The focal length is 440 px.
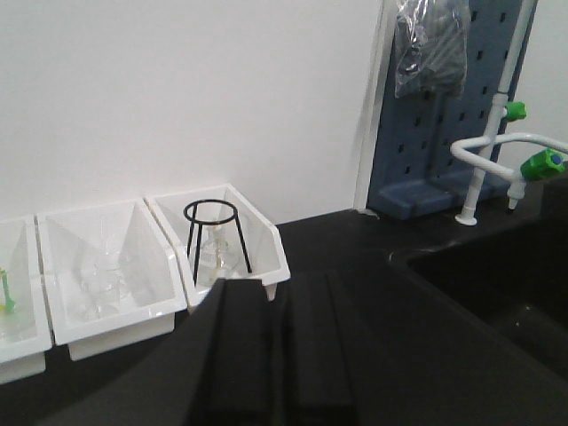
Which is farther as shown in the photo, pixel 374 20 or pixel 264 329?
pixel 374 20

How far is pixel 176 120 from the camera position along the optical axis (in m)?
0.727

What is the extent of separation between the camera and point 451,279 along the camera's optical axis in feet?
3.015

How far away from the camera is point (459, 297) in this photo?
95.5 centimetres

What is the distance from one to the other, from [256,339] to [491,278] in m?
1.057

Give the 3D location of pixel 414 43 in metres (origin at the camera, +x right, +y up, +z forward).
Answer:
(0.257, 0.279, 0.808)

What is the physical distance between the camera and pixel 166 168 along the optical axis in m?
0.754

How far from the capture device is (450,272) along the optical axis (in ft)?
2.976

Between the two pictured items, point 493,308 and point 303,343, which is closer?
point 303,343

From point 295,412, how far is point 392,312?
2.181 ft

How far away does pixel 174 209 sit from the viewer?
763 mm

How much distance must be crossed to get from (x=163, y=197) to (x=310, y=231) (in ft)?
1.037

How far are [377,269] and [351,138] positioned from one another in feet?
0.954

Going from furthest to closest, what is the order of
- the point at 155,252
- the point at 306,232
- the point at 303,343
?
the point at 306,232, the point at 155,252, the point at 303,343

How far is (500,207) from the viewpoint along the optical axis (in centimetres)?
106.7

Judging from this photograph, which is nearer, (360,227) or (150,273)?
(150,273)

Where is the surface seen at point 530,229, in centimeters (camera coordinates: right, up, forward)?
(58.9, -7.9, 101.9)

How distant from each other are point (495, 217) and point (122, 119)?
83.3cm

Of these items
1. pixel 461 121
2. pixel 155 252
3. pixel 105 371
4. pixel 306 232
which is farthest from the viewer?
pixel 461 121

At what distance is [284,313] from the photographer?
10.2 cm

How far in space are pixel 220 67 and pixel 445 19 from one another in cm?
43.7

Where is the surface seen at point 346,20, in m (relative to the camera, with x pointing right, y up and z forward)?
(0.133, 0.322, 0.812)

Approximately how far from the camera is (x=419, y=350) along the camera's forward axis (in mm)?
624
